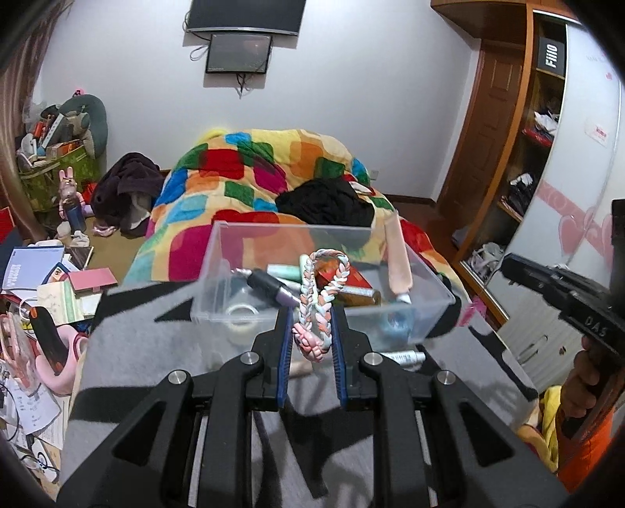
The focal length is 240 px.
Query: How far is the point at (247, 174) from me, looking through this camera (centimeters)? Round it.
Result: That's 75 centimeters.
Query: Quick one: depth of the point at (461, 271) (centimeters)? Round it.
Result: Roughly 142 centimeters.
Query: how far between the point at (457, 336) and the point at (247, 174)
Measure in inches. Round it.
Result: Estimated: 29 inches.
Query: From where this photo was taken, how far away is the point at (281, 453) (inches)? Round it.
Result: Estimated at 5 inches.
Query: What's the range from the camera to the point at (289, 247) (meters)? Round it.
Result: The depth is 0.33 meters.
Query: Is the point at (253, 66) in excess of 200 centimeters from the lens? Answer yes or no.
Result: no
